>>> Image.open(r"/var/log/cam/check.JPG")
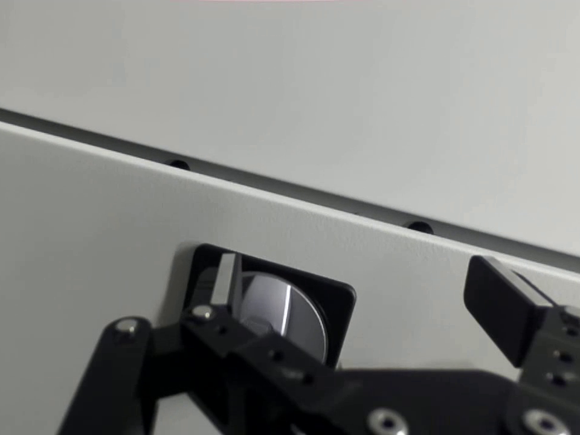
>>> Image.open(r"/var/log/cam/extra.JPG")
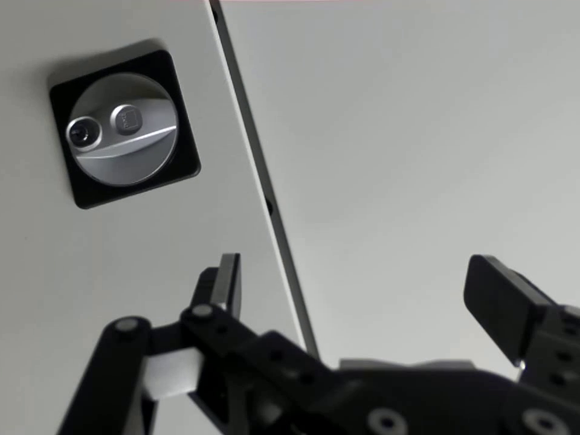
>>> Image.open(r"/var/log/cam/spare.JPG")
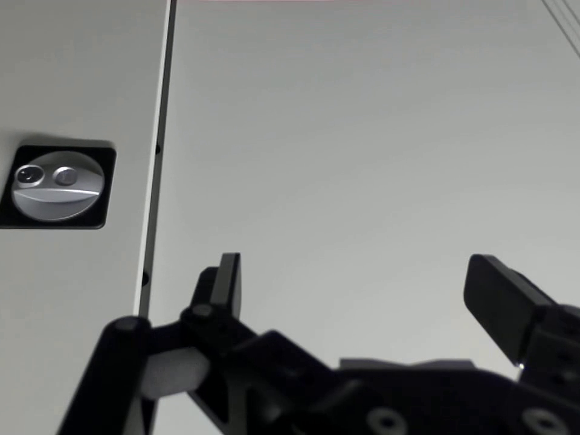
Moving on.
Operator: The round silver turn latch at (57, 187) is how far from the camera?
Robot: It's 34.7 centimetres away.
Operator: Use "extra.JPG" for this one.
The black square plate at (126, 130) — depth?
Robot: The depth is 26.2 centimetres.
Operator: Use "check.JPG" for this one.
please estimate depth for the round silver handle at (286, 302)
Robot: 21.9 centimetres from the camera.
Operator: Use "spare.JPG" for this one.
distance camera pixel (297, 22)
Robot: Close to 56.2 centimetres.
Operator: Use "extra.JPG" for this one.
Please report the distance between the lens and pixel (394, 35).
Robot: It's 27.8 centimetres away.
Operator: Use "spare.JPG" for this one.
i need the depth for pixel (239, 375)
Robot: Pixel (239, 375) sits about 9.3 centimetres away.
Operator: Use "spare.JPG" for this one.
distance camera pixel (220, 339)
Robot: About 10.3 centimetres from the camera.
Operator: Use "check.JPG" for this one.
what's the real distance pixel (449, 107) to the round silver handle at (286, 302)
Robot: Around 12.9 centimetres, point to point.
